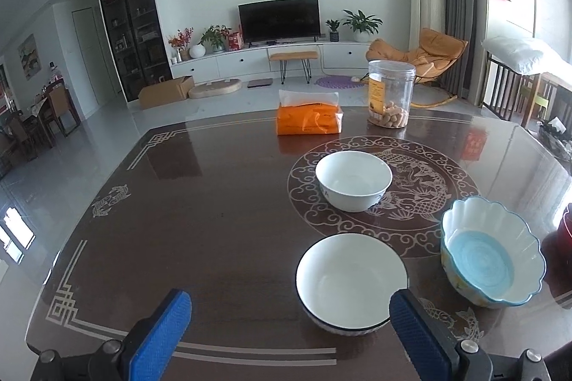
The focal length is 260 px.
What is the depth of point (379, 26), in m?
2.189
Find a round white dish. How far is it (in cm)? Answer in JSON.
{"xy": [490, 252], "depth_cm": 29.3}
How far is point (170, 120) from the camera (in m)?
2.140
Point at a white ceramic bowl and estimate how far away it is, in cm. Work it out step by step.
Location: (354, 180)
Endpoints: (318, 181), (391, 181)
Size in pixels = 391 - 318 = 73 px
Physical size ≈ 10.8 cm
Depth = focal length × physical size / size in pixels = 260 × 10.8 / 73 = 38.5 cm
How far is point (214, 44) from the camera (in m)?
2.387
